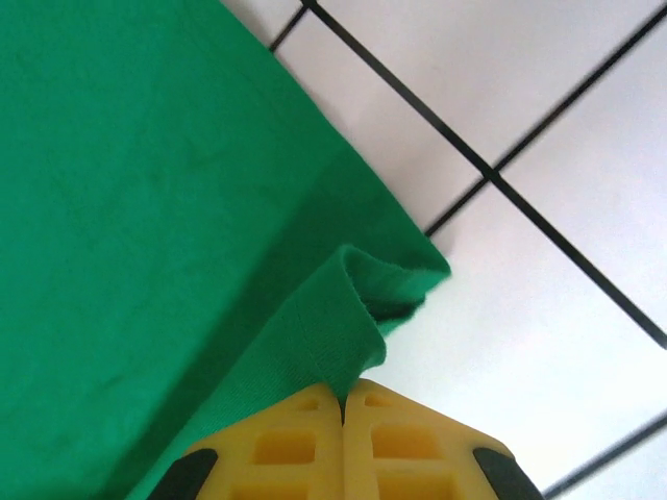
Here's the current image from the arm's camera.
Where along the depth axis is point column 498, row 377, counting from the camera? Use inches.
about 5.9 inches
Estimate how far from the lens point column 45, row 172 is. Use inches.
about 8.3 inches
Need depth of point column 48, row 166 from the camera. Use inches.
about 8.2 inches
Any idea how far point column 36, row 216 is from point column 84, row 275? Use inches.
about 1.7 inches
What margin of depth does point column 84, row 275 have over point column 318, row 236? Use inches.
about 1.5 inches
